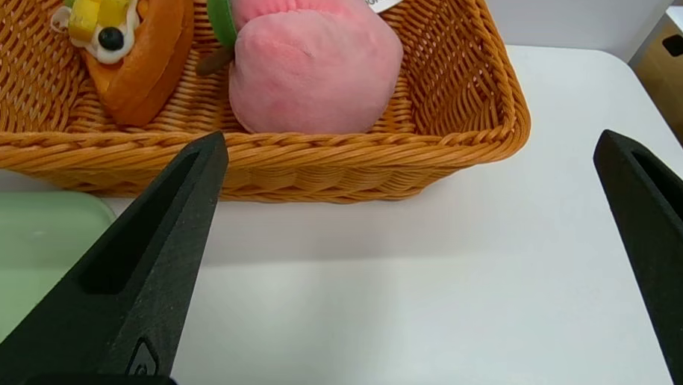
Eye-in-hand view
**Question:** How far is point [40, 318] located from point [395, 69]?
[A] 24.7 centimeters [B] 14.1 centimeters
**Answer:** [A] 24.7 centimeters

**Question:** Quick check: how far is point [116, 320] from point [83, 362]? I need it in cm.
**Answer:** 0.8 centimeters

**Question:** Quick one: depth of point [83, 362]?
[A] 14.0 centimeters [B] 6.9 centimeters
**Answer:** [B] 6.9 centimeters

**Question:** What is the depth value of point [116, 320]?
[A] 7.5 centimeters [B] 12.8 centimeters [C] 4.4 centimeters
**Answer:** [A] 7.5 centimeters

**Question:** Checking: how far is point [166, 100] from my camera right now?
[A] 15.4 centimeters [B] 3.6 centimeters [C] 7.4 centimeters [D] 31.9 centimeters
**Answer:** [D] 31.9 centimeters

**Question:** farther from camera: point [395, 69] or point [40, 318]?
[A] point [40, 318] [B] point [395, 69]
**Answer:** [B] point [395, 69]

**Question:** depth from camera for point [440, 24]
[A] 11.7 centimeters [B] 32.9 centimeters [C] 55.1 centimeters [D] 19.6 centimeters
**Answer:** [B] 32.9 centimeters

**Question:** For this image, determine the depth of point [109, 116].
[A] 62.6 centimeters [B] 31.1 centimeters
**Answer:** [B] 31.1 centimeters

